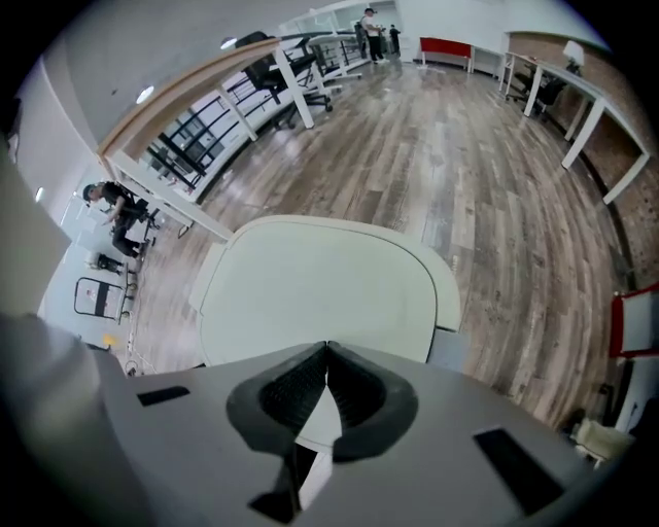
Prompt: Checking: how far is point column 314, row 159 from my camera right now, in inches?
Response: 33.3

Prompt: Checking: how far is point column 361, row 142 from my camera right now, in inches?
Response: 31.3

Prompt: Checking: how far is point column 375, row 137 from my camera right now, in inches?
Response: 31.0

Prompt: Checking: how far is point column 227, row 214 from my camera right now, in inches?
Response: 36.0

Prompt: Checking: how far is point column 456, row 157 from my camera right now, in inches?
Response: 23.1

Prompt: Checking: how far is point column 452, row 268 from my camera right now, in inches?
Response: 18.0

